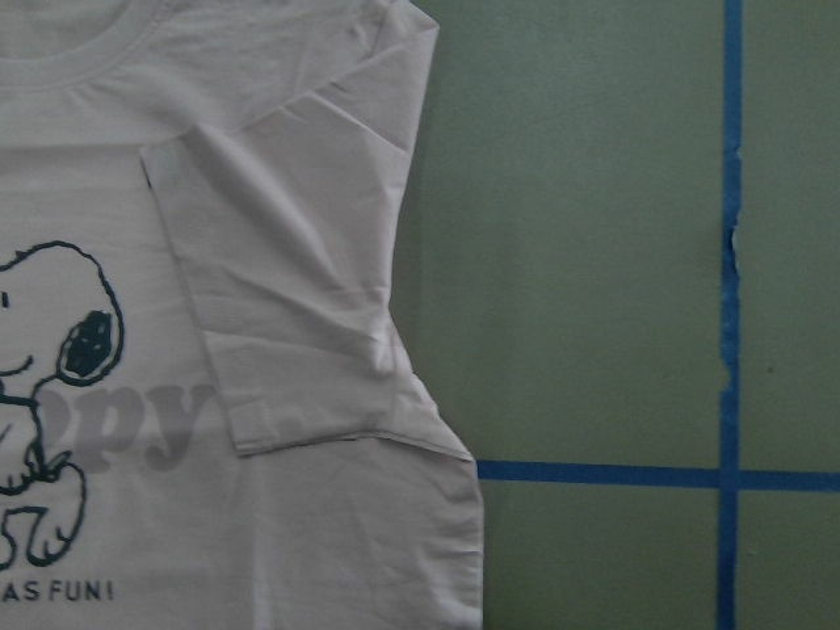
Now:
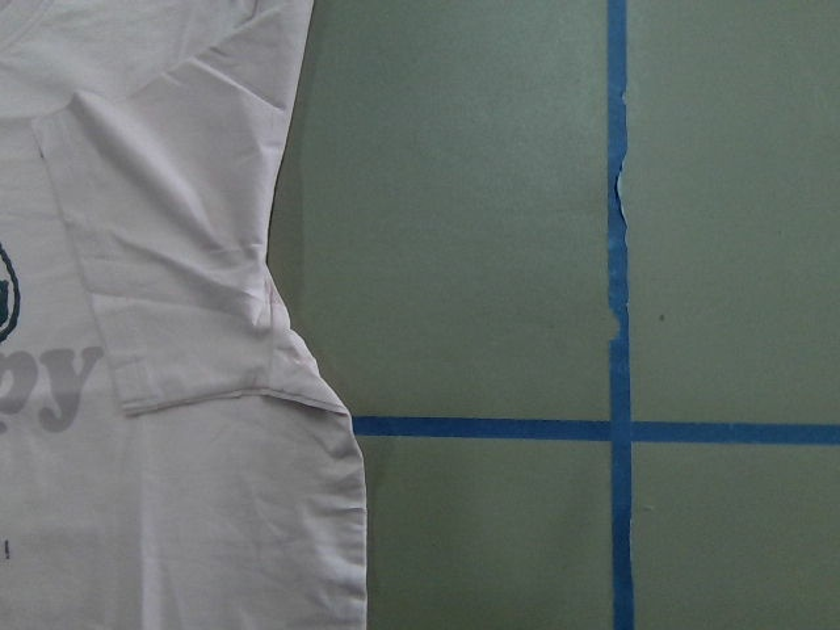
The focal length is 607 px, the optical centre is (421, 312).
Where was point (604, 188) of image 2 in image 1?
[719, 241]
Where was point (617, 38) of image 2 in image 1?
[730, 96]
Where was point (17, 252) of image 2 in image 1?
[121, 285]
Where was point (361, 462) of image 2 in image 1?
[481, 507]
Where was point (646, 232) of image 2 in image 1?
[757, 287]
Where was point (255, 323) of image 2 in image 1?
[378, 367]
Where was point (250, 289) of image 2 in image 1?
[374, 332]
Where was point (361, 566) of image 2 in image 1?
[477, 608]
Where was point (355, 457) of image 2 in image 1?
[473, 502]
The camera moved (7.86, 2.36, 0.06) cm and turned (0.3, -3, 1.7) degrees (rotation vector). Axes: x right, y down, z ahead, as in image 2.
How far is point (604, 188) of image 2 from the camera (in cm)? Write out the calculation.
In image 1: (719, 241)
Lens distortion: small
Corrected for the turn = (719, 241) rotated by (-0.3, 3, -1.7) degrees = (757, 233)
Shift in x = 757 - 604 = 153 px
Pixels from centre = 757 - 421 = 336 px
Depth = (focal length × move right - pixels from centre × move ahead) / shift = (607 × 7.86 - 336 × 0.06) / 153 = (4771.02 - 20.16) / 153 = 4750.86 / 153 = 31.1 cm
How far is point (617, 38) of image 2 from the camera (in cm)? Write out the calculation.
In image 1: (730, 96)
Lens distortion: small
Corrected for the turn = (730, 96) rotated by (-0.3, 3, -1.7) degrees = (764, 84)
Shift in x = 764 - 617 = 147 px
Pixels from centre = 764 - 421 = 343 px
Depth = (focal length × move right - pixels from centre × move ahead) / shift = (607 × 7.86 - 343 × 0.06) / 147 = (4771.02 - 20.58) / 147 = 4750.44 / 147 = 32.3 cm
